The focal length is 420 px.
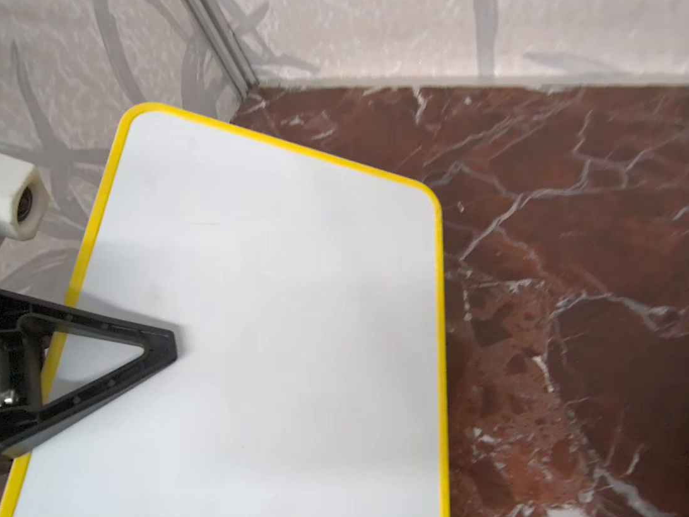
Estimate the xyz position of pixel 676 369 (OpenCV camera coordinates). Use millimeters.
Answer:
(219, 70, 284)

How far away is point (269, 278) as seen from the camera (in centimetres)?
24.6

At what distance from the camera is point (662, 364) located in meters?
0.289

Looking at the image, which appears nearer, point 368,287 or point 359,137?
point 368,287

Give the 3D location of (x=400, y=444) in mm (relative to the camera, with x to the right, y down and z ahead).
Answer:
(32, 99, 234)

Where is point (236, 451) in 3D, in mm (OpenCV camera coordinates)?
(-55, 91, 204)

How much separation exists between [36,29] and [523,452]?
0.637m

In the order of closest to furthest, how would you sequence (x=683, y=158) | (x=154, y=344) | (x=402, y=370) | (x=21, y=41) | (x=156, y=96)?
(x=154, y=344) → (x=402, y=370) → (x=683, y=158) → (x=21, y=41) → (x=156, y=96)

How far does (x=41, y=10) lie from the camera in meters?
0.503

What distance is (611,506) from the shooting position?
253 mm

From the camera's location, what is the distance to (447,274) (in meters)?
0.384

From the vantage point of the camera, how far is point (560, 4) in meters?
0.452

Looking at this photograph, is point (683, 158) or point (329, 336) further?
point (683, 158)

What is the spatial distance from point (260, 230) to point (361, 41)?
420 mm

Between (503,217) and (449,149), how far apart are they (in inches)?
4.19

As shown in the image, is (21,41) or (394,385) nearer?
(394,385)

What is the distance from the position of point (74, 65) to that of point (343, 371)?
0.525 meters

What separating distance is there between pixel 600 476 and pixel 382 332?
16.4 cm

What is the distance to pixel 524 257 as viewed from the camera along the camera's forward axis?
14.48 inches

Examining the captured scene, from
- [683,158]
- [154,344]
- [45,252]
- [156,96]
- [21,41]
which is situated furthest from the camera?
[156,96]

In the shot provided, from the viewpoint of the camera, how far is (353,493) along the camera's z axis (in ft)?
0.705

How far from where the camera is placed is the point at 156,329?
0.665ft

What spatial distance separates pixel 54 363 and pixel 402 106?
1.486 ft
